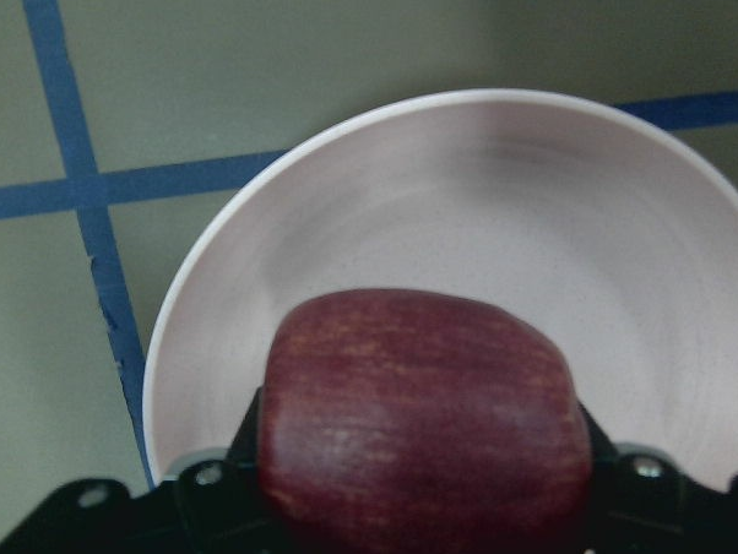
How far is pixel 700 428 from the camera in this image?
7.62 inches

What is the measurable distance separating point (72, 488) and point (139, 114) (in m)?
0.11

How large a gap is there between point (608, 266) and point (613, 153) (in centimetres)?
4.2

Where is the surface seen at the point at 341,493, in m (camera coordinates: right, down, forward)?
(-0.005, 0.039, 0.104)

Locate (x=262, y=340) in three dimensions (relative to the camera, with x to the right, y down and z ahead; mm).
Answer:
(-35, 21, 188)

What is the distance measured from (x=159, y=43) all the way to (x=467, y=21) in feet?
0.29

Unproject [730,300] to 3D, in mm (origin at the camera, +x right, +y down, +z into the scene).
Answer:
(111, 7, 175)

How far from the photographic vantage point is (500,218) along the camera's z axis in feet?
0.59

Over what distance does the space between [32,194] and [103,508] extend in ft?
0.39

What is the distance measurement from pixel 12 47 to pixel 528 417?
17.3 centimetres

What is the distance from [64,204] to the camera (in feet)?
0.59

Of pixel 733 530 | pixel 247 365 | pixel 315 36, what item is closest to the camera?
pixel 733 530

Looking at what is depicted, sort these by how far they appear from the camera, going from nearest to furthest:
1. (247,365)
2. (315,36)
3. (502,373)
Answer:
(502,373)
(315,36)
(247,365)

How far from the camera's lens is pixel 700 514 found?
0.10 metres

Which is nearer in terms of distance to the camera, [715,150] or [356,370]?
[356,370]

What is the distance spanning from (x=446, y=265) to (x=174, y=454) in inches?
4.13

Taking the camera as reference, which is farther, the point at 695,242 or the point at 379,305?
the point at 695,242

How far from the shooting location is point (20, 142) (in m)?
0.17

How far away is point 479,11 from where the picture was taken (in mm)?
166

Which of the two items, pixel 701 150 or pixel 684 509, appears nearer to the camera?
pixel 684 509

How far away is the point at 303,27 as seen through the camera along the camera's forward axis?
0.546 feet

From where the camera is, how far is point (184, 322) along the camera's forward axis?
0.17 metres

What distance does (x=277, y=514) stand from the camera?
0.343ft
